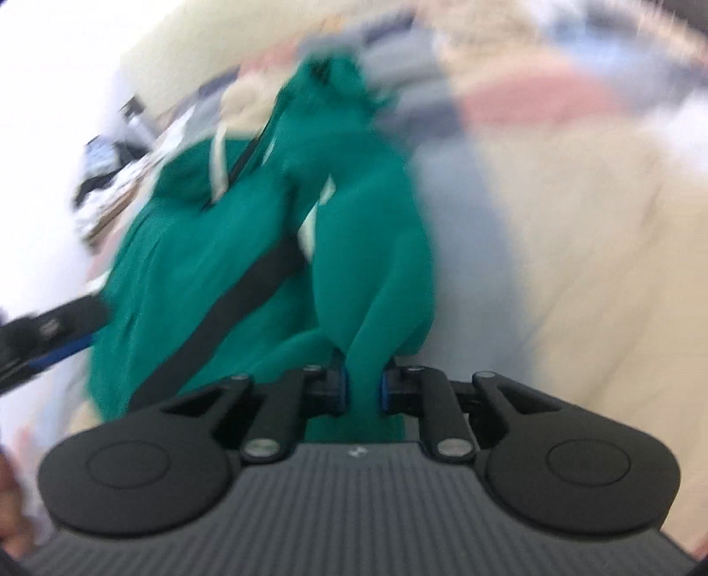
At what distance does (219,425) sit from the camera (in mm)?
61

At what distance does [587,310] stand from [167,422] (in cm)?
22.7

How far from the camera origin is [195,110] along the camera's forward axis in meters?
0.798

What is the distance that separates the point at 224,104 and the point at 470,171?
0.711m

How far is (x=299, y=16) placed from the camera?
818 millimetres

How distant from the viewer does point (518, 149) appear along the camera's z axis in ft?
0.968

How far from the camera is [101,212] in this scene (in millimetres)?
1017

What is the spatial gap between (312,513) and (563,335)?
0.193m

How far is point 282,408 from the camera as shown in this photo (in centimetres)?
7.0

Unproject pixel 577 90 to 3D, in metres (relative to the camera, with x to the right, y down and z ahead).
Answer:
(0.300, -0.252, 0.325)

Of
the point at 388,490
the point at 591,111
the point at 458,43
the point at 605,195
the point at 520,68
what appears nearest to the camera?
the point at 388,490

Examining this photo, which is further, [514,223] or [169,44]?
[169,44]

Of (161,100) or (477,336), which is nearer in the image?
(477,336)

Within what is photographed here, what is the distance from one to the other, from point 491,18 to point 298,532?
2.504ft

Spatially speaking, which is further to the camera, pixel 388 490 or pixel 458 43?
pixel 458 43

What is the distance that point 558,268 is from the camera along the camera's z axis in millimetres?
206

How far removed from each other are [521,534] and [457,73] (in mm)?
596

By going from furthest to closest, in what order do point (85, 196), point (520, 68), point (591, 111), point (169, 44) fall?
point (85, 196) → point (169, 44) → point (520, 68) → point (591, 111)

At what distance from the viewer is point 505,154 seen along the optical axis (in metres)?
0.297

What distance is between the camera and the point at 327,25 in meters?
0.843

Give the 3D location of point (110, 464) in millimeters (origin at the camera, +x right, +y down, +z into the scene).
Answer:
(-47, 36, 41)

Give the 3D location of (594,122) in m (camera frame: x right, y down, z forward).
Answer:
(0.275, -0.177, 0.280)

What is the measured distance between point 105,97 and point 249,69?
990 mm
